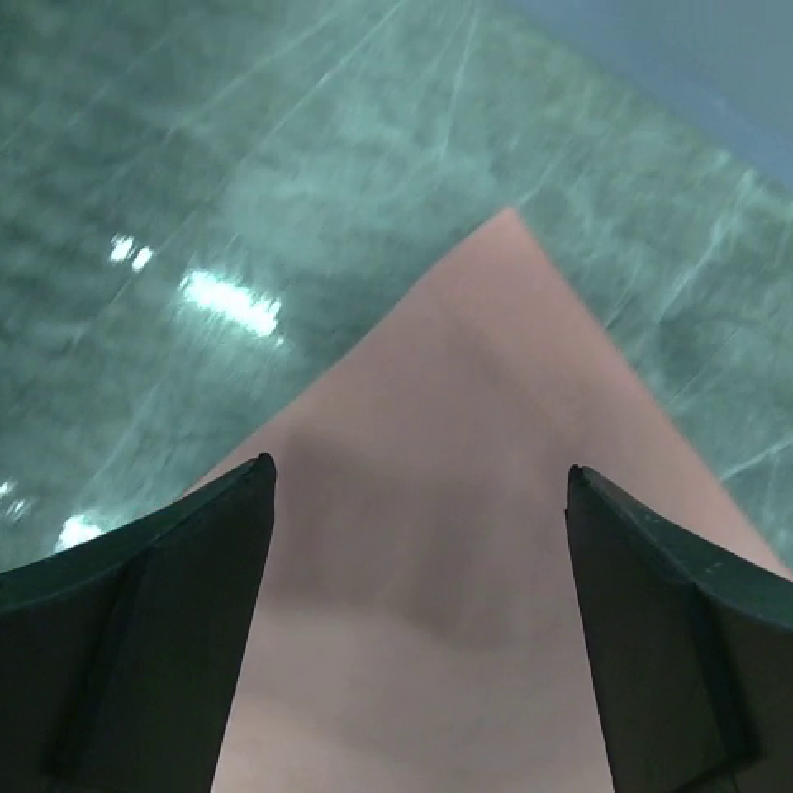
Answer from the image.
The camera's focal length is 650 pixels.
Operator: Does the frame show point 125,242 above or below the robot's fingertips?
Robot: Above.
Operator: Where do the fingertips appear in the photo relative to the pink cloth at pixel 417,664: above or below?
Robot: Above.
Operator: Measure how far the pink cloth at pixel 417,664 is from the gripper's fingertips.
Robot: 60 millimeters.
